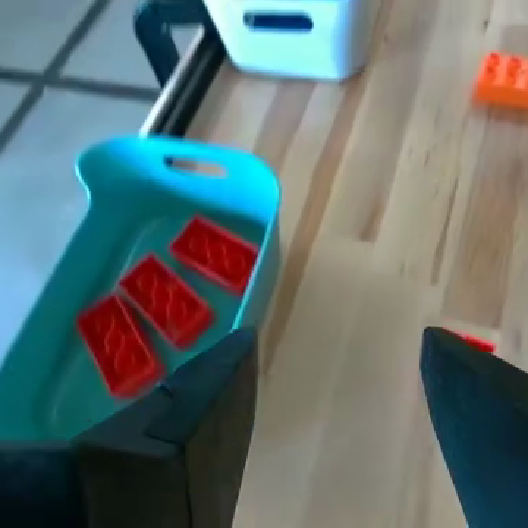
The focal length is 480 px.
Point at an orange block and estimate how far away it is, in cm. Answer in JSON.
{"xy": [522, 81], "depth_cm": 35.5}
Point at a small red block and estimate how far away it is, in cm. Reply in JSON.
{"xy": [209, 248], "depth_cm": 32.5}
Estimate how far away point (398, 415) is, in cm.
27.9
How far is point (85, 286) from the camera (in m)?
0.33
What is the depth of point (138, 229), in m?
0.35
